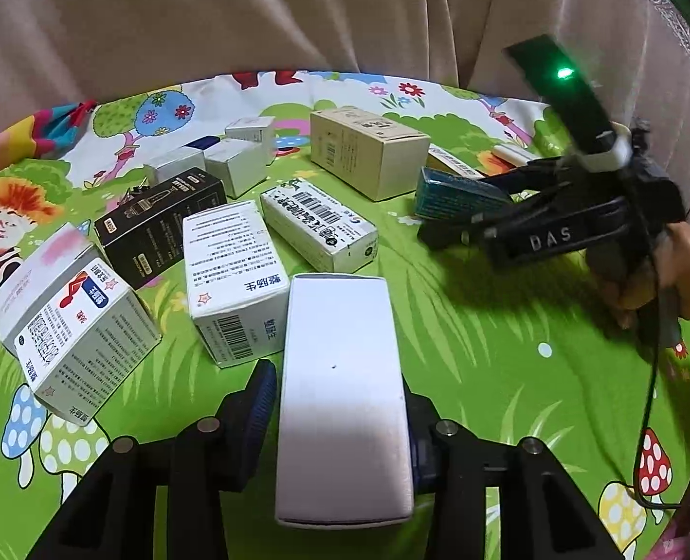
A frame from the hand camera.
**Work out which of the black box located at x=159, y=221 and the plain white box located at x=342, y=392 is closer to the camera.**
the plain white box

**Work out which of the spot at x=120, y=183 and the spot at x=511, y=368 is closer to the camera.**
the spot at x=511, y=368

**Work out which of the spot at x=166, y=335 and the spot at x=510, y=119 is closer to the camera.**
the spot at x=166, y=335

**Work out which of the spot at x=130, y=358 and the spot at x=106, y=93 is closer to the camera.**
the spot at x=130, y=358

